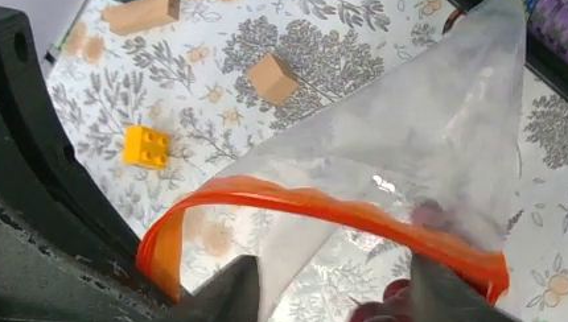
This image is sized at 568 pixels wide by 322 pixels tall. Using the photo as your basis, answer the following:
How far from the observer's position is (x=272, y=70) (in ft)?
1.422

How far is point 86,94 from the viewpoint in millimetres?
588

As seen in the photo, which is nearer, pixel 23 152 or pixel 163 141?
pixel 23 152

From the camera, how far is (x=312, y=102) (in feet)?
1.436

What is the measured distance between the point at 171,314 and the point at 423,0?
1.160ft

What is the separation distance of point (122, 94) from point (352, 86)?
243 millimetres

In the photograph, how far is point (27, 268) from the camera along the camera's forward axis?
0.147 meters

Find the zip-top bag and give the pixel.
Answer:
(407, 139)

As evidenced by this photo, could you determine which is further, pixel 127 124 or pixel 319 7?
pixel 127 124

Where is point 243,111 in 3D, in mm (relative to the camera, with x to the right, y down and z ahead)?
(-31, -40, 474)

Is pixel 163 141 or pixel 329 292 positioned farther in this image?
pixel 163 141

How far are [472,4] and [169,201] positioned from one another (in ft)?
0.957

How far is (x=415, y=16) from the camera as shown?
1.329 feet

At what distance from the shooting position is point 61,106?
0.606 m

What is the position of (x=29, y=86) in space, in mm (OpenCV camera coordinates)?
(-65, -19, 154)

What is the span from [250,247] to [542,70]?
0.798 ft

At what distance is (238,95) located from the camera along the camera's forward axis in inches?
18.92

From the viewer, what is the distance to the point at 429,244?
138mm
